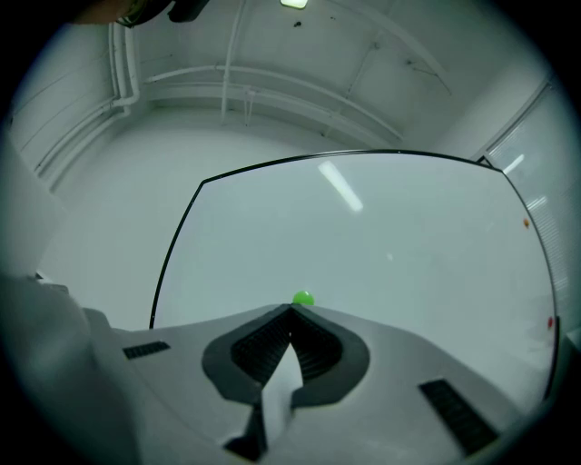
**What's the range from the camera to the magnet at <303, 298>?**
181 mm

**Estimate the distance from the camera to the spot at <225, 165>.**
952 mm

**I want the one farther from the camera, the spot at <341, 129> or the spot at <218, 234>.**
the spot at <341, 129>

**With the spot at <326, 259> as zero, what's the depth of the spot at <223, 227>?**
83 mm

